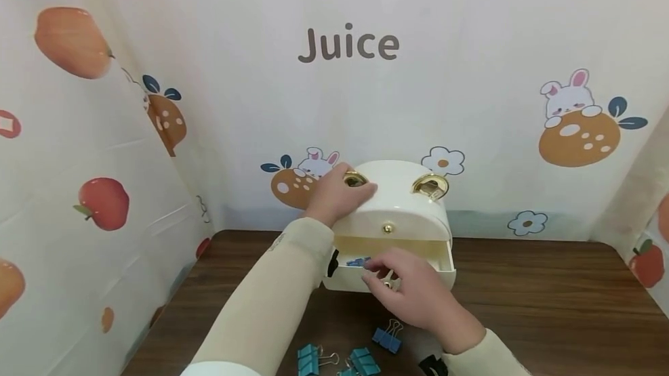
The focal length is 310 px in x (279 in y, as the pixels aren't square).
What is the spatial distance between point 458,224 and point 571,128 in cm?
32.3

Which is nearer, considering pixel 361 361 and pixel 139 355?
pixel 361 361

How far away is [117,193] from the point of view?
0.588 meters

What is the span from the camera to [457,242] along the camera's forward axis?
749mm

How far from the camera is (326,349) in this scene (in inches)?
22.30

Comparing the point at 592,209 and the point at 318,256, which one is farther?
the point at 592,209

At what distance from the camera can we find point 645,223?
22.96 inches

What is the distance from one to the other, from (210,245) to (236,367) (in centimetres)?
60.8

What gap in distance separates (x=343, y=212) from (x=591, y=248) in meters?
0.652

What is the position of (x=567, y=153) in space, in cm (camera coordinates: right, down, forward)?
(45.8, -7.5, 57.4)

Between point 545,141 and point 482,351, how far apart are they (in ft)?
1.504

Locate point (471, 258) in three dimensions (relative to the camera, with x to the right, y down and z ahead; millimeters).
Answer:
(322, 186, 707)

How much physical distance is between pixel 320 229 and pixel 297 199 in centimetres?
31.2

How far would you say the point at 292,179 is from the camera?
69.8 centimetres

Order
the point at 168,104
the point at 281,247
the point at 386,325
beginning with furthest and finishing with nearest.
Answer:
1. the point at 168,104
2. the point at 386,325
3. the point at 281,247

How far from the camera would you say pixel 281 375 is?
52.1 centimetres

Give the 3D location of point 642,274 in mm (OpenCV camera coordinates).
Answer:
(658, 205, 596)

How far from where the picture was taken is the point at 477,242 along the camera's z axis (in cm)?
74.2

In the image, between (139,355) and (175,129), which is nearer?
(139,355)

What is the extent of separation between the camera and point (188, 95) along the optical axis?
65.2cm

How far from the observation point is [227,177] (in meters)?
0.730

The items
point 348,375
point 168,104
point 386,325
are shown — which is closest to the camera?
point 348,375

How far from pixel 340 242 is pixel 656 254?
63.6cm
